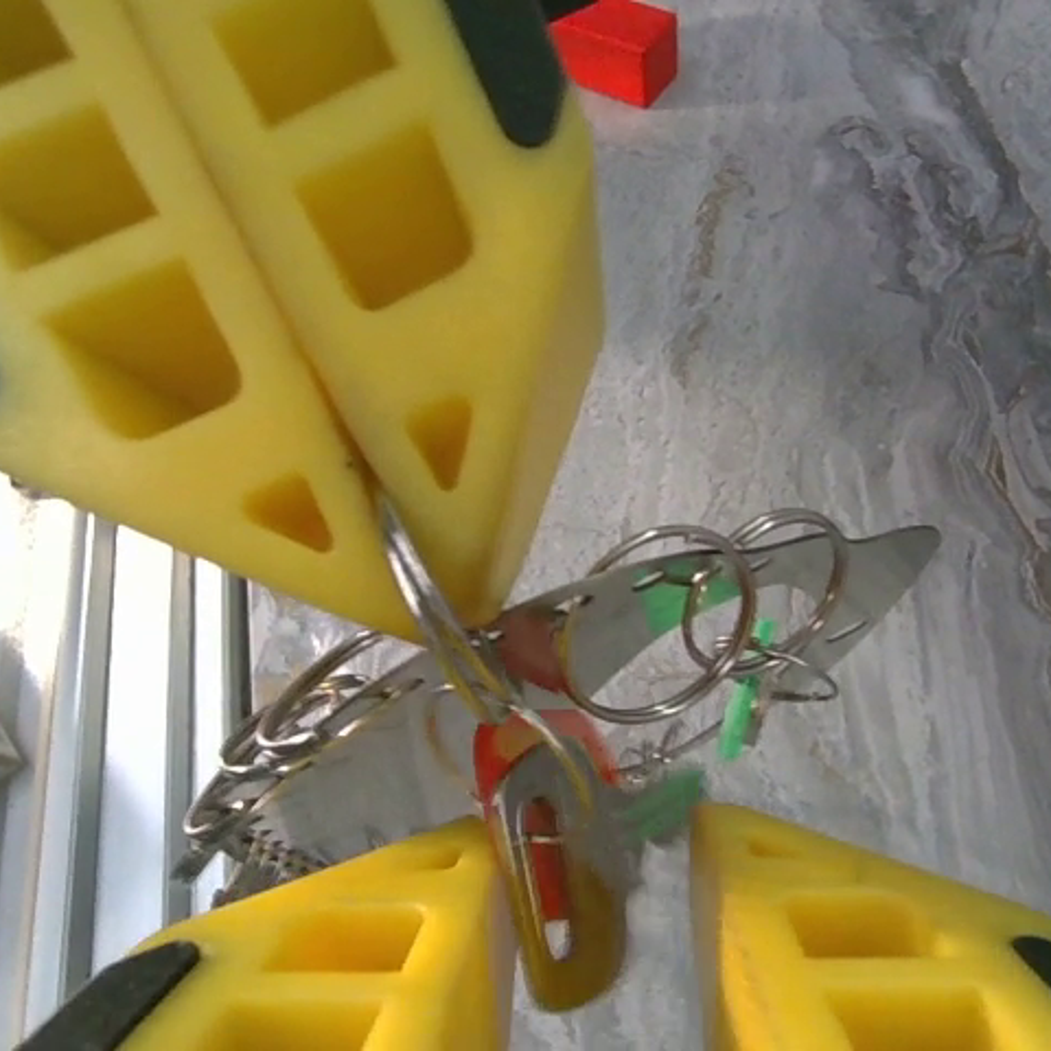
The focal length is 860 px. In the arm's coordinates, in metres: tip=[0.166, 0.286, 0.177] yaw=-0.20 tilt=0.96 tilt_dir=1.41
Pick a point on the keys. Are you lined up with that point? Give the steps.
Keys: at (546, 874)
Spot straight below the gripper: (606, 850)
Offset right in the image ≈ -0.005 m
Offset up in the image ≈ -0.003 m
Image right, in the arm's axes = (cos(yaw), sin(yaw)) = (cos(-0.20), sin(-0.20)) = (0.980, -0.199)
Image up, in the arm's axes = (-sin(yaw), cos(yaw)) = (0.199, 0.980)
Move = offset right × image right + offset up × image up = -0.005 × (0.980, -0.199) + (-0.003) × (0.199, 0.980) = (-0.005, -0.002) m
Target = tip + move = (0.166, 0.286) + (-0.005, -0.002) = (0.161, 0.284) m
Distance to move = √((-0.005)² + (-0.002)²) = 0.005 m
Lined up (within 0.02 m)? 0.005 < 0.02, so yes
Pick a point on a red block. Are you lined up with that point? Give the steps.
Red block: at (616, 44)
Spot straight below the gripper: (606, 850)
Offset right in the image ≈ 0.004 m
Offset up in the image ≈ 0.349 m
Image right, in the arm's axes = (cos(yaw), sin(yaw)) = (cos(-0.20), sin(-0.20)) = (0.980, -0.199)
Image up, in the arm's axes = (-sin(yaw), cos(yaw)) = (0.199, 0.980)
Move = offset right × image right + offset up × image up = 0.004 × (0.980, -0.199) + 0.349 × (0.199, 0.980) = (0.073, 0.341) m
Target = tip + move = (0.166, 0.286) + (0.073, 0.341) = (0.239, 0.627) m
Distance to move = √(0.073² + 0.341²) = 0.349 m
Lined up (within 0.02 m)? 0.349 ≥ 0.02, so no
